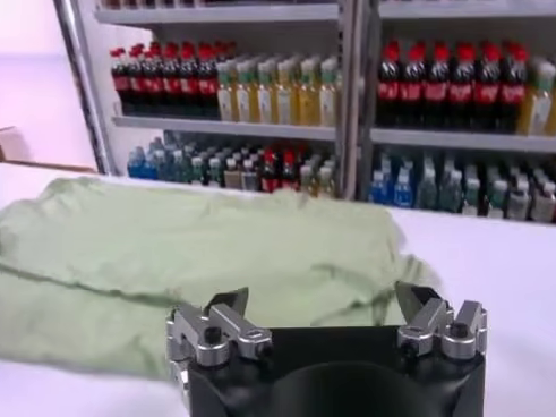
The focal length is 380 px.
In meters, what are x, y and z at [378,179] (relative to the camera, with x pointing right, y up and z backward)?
(0.340, 0.097, -1.234)

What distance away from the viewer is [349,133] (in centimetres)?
109.2

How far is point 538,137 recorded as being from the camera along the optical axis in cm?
100.2

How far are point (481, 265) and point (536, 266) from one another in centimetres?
5.8

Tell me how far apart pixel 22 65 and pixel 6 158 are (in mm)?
720

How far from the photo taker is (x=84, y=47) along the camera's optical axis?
6.979 feet

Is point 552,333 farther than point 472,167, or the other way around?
point 472,167

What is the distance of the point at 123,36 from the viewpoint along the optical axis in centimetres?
201.7

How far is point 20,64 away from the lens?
2327 millimetres

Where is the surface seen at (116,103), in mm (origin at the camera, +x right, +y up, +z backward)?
(-612, 399, -1499)

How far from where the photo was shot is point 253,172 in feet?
4.552

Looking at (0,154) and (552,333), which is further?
(0,154)

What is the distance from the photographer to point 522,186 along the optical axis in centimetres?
107.6

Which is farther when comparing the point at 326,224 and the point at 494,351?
the point at 326,224

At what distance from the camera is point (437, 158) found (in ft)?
4.273

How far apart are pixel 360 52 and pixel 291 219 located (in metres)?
0.697

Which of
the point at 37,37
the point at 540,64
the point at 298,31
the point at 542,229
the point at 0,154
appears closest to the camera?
the point at 542,229

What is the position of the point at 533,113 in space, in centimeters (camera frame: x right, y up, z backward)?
(72.7, 26.9, -99.7)

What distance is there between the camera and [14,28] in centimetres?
223.9

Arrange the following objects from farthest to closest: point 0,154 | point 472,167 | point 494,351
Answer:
point 0,154
point 472,167
point 494,351

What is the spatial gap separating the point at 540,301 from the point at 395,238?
16.2cm

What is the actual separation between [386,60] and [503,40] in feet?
1.525

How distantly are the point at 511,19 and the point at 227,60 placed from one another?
96.5 centimetres
